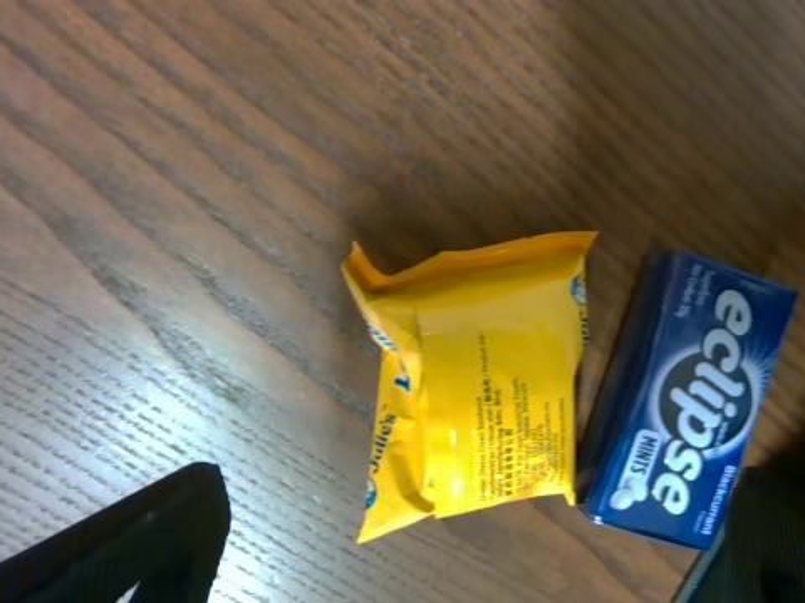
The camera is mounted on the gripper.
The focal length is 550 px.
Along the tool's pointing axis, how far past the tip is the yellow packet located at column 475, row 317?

0.042m

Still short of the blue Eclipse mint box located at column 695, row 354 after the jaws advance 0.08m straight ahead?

No

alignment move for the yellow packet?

Right: 0.001m and up: 0.013m

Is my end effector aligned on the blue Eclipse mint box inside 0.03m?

No

